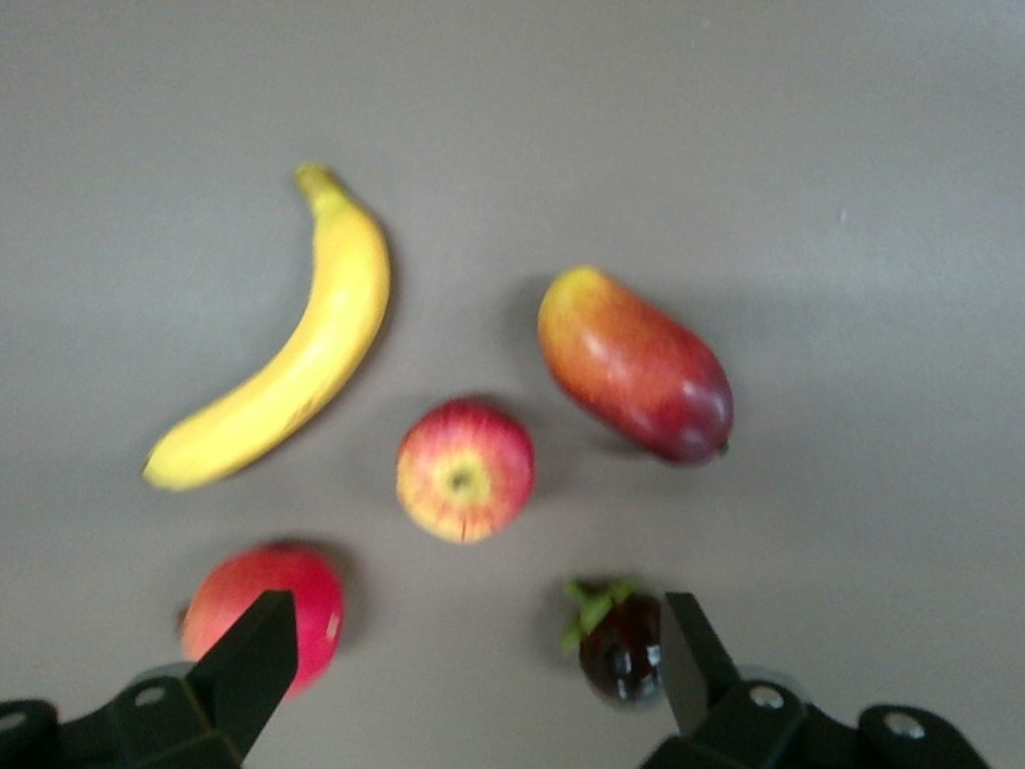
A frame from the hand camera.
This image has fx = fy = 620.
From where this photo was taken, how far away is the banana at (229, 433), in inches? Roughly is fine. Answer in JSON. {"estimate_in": 13}
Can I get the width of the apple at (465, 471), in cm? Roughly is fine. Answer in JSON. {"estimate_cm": 7}
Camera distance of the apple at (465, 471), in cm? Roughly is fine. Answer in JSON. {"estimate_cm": 30}
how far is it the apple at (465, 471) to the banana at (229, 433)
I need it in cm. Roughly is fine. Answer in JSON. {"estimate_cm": 13}
